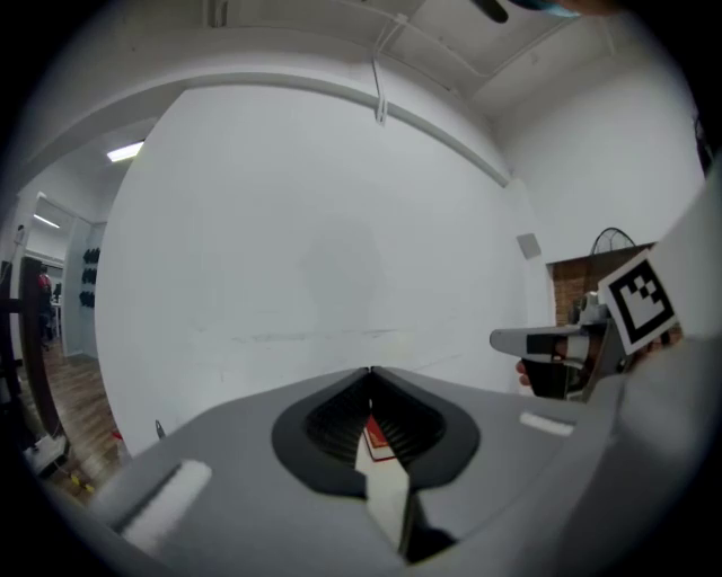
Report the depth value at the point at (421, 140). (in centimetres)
Roughly 71.2cm.

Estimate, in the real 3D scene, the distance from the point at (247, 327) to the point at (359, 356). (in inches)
About 12.6in.

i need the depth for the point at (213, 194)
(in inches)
Roughly 14.3in.

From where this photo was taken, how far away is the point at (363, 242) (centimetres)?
It's 52.2cm away.

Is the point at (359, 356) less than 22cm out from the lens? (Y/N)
N

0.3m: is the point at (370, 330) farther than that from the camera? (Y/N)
Y

